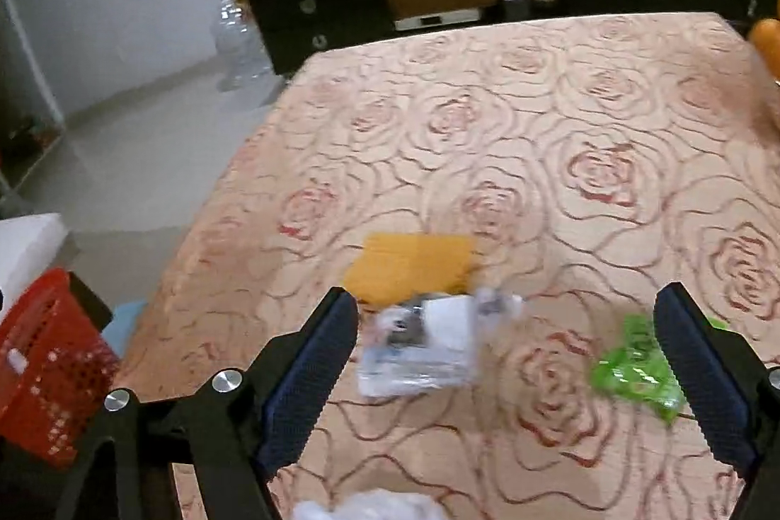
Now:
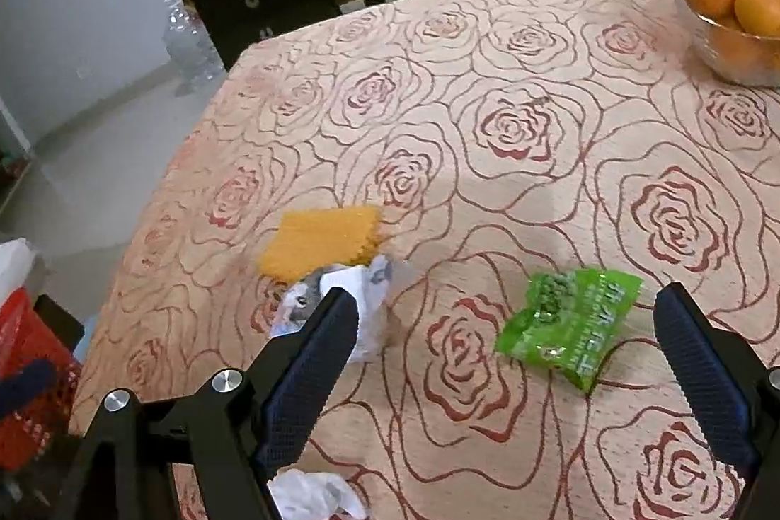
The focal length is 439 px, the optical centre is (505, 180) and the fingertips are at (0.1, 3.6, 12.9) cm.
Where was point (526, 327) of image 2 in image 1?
[617, 363]
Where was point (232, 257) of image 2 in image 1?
[306, 269]
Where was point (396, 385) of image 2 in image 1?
[487, 411]
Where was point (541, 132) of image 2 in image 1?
[626, 179]
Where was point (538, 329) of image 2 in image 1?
[628, 365]
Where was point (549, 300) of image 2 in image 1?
[642, 339]
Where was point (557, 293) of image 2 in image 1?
[649, 334]
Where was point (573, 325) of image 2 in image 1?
[664, 363]
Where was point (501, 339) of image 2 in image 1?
[593, 373]
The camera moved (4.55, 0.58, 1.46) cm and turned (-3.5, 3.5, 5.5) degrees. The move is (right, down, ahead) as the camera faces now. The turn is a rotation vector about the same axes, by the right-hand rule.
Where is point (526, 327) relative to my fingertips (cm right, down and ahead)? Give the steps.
Same point in image 1: (617, 363)
Lens distortion: too large to triangulate
Depth by eye ≈ 21.0 cm
Right of the camera ≈ 1.1 cm
Down from the camera ≈ 7.4 cm
From the fingertips = (right, down, depth) − fingertips = (1.1, 7.4, 21.0) − (0.1, 3.6, 12.9) = (1.0, 3.8, 8.1) cm
If I closed now, would that point be between the fingertips? no
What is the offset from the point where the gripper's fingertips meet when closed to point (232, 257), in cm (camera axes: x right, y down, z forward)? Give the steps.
Same point in image 1: (306, 269)
Lens distortion: too large to triangulate
Depth by eye ≈ 28.7 cm
Right of the camera ≈ -21.1 cm
Down from the camera ≈ 5.9 cm
From the fingertips = (right, down, depth) − fingertips = (-21.1, 5.9, 28.7) − (0.1, 3.6, 12.9) = (-21.2, 2.3, 15.8) cm
If I closed now, would that point be between the fingertips? no
